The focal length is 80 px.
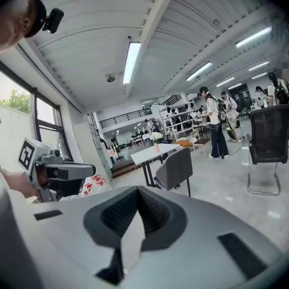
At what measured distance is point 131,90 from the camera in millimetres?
3031

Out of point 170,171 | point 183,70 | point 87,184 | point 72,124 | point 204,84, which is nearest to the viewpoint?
point 170,171

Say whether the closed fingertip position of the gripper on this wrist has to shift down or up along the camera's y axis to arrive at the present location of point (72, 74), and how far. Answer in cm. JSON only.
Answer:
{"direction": "up", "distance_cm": 162.8}

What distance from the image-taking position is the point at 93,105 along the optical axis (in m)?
2.862

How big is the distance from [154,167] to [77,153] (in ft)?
7.092

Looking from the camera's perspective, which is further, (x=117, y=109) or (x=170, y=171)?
(x=117, y=109)

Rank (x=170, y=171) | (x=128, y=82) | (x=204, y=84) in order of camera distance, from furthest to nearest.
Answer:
(x=204, y=84), (x=128, y=82), (x=170, y=171)

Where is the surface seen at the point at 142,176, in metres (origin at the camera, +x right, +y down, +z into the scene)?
(-0.031, 0.882, 2.224)

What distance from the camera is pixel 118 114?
13.822 feet

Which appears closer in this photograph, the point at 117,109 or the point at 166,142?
the point at 166,142

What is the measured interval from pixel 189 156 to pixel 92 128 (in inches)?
92.57

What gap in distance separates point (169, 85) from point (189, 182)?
3855mm

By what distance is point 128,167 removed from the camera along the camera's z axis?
296.1 cm

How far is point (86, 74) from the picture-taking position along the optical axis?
139.7 centimetres

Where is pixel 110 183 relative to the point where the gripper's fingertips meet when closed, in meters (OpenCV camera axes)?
(-0.874, 0.978, 1.919)

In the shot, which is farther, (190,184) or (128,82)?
(128,82)

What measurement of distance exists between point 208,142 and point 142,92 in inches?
134.52

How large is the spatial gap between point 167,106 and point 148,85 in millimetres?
1188

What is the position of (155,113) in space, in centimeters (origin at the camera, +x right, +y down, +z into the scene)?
(66.6, -182.0, 486.0)

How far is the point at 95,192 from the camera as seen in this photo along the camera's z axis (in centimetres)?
120.6

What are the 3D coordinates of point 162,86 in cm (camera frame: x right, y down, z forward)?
(87.0, -270.9, 351.6)

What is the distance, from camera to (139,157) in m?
1.281

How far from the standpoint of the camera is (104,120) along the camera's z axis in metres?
3.999

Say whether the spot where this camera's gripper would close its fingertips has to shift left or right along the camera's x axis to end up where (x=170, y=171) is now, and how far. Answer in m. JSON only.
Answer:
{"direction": "right", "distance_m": 0.266}

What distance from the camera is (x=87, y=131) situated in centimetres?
181.9

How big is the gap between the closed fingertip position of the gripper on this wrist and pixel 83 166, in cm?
11.6

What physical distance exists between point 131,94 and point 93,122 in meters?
2.362
